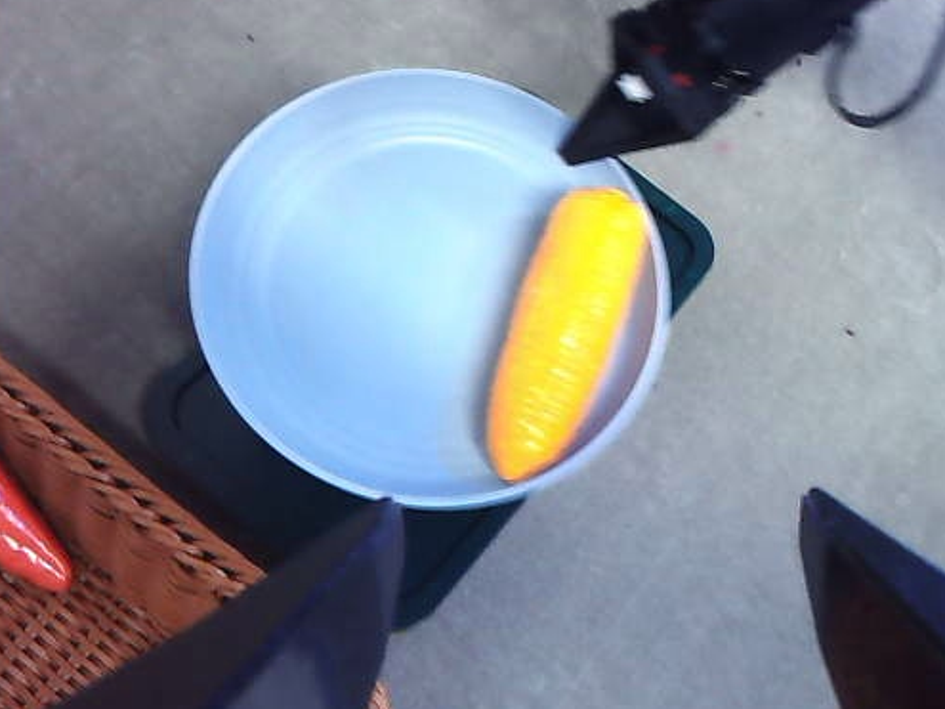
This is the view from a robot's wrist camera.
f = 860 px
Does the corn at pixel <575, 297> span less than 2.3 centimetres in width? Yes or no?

no

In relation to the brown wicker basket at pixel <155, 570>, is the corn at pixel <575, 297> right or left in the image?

right

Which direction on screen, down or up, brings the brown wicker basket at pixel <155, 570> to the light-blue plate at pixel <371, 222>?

up

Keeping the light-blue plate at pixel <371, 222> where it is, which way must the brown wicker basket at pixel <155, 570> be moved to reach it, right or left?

right

